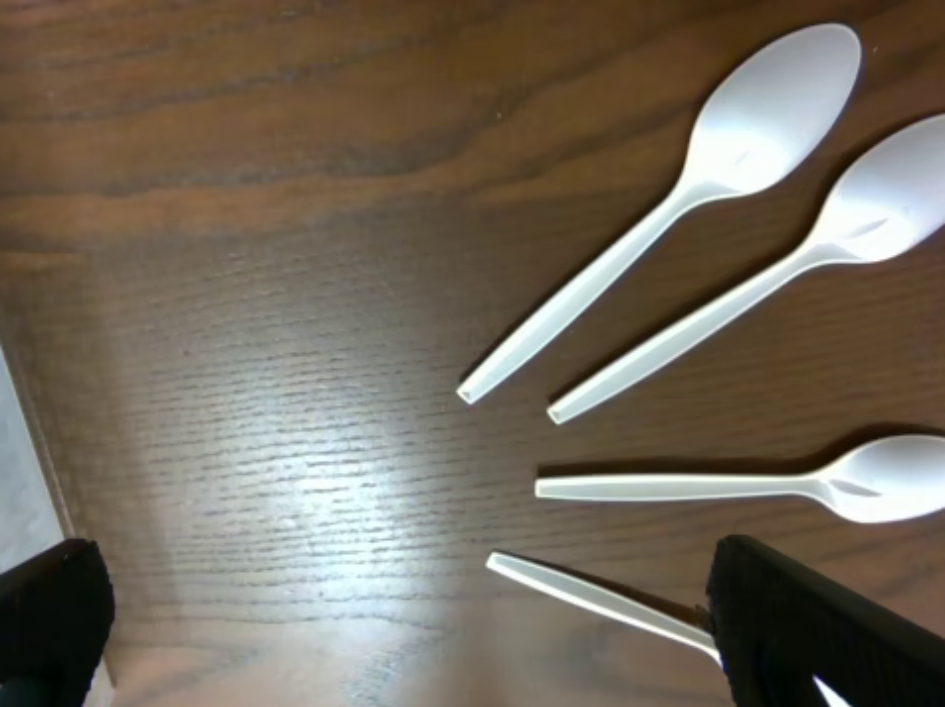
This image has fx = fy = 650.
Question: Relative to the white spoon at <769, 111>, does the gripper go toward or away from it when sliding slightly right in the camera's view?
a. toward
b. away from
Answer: a. toward

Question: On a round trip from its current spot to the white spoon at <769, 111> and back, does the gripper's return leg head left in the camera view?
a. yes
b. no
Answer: a. yes

